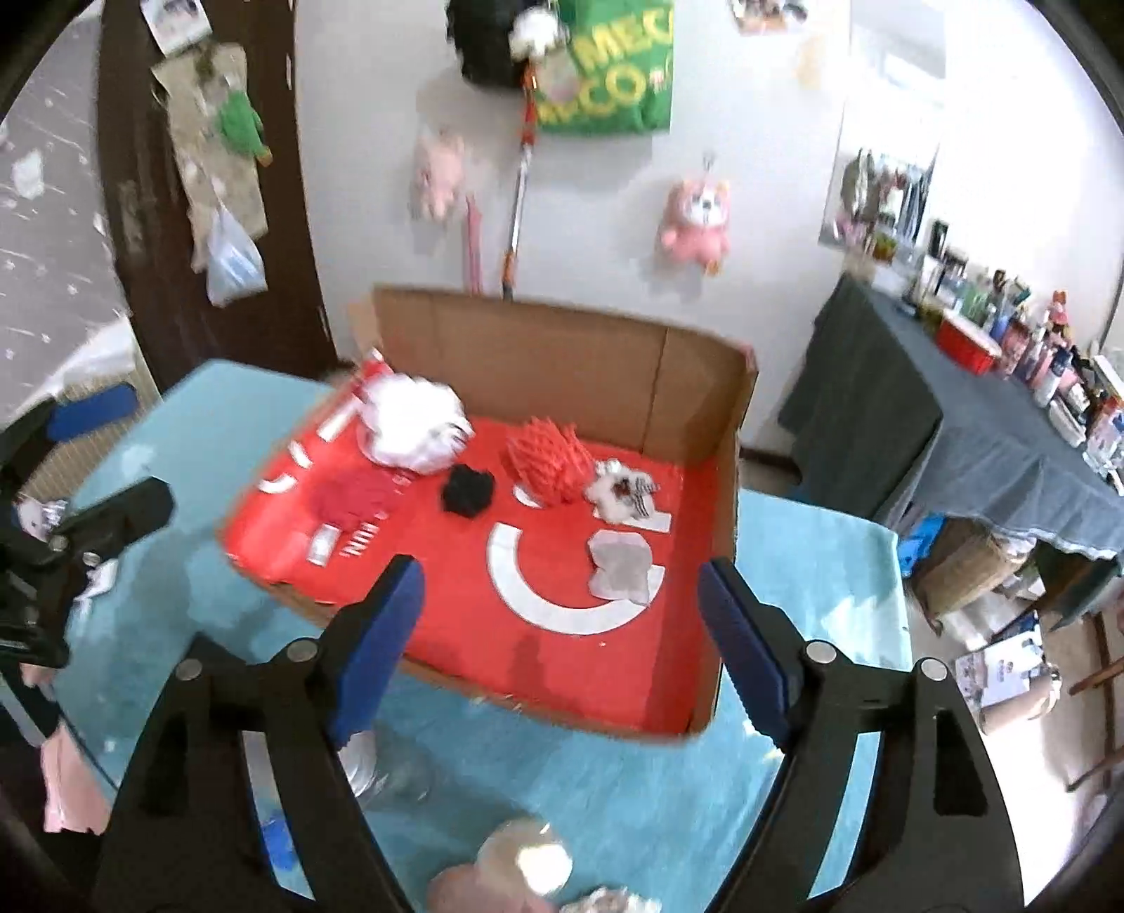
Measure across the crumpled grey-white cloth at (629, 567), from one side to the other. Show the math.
Physical span ≈ 4.2 cm
Edge pixels: (596, 566), (651, 568)
Span in the image = √((651 - 596)² + (568 - 566)²) = 55 px
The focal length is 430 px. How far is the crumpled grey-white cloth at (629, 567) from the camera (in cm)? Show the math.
Depth = focal length × physical span / span in the image = 430 × 4.2 / 55 = 32.8 cm
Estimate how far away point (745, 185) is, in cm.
89.6
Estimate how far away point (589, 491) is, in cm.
36.9
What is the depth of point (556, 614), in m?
0.29
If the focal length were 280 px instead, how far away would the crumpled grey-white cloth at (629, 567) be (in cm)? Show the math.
Depth = focal length × physical span / span in the image = 280 × 4.2 / 55 = 21.4 cm
